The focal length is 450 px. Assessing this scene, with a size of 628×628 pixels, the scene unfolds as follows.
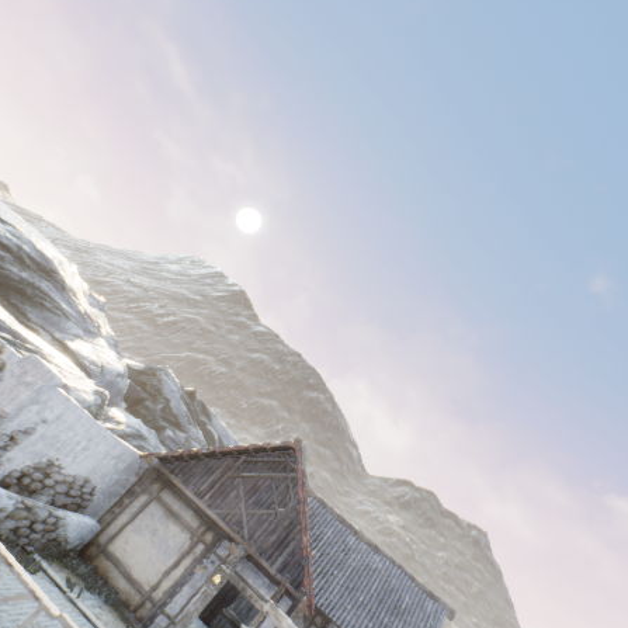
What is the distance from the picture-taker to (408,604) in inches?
638

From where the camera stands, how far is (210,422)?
3361 centimetres

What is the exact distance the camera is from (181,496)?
1273cm

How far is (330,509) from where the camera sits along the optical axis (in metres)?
18.7

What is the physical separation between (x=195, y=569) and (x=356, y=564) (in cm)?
837

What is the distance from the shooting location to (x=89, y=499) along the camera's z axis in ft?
40.2

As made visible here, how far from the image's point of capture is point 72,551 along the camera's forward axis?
39.1 ft

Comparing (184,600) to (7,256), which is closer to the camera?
(184,600)

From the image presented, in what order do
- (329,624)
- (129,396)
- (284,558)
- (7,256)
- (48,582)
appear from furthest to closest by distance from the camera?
(129,396)
(7,256)
(329,624)
(284,558)
(48,582)

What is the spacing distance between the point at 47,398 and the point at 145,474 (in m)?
4.37

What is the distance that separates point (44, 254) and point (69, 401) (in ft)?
56.2

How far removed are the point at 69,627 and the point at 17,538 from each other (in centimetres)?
515

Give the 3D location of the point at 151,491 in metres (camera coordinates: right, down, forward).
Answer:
(-4.53, 5.08, 12.85)

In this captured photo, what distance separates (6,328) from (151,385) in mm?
14939

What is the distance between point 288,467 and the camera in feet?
42.1

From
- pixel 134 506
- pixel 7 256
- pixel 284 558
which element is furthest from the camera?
pixel 7 256

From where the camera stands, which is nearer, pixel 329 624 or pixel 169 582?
pixel 169 582

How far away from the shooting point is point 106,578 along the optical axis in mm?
11728

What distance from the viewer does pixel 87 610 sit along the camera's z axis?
32.8ft

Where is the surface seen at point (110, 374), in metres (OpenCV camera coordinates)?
(-10.20, 3.26, 23.91)

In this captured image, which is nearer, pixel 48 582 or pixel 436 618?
pixel 48 582

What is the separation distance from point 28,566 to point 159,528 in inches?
126

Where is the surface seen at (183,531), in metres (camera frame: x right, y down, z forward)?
(-3.52, 6.05, 12.28)
